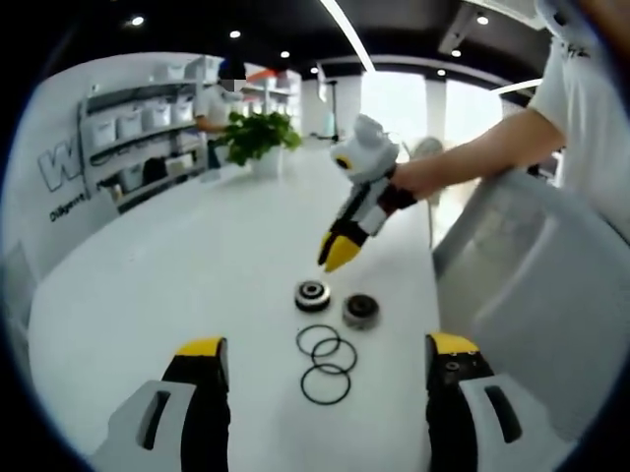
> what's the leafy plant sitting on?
The leafy plant is in a pot on the white table.
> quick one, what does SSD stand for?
Solid-state drive
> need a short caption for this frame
Handheld gripper above a white worktable
> Between the point at <278, 231> and the person @ <212, 97>, how much farther out is the latter? Answer in a sentence.
Seen from the camera, the person @ <212, 97> lies further off than the point at <278, 231> by about 71.9 cm.
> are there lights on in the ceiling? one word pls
Yes
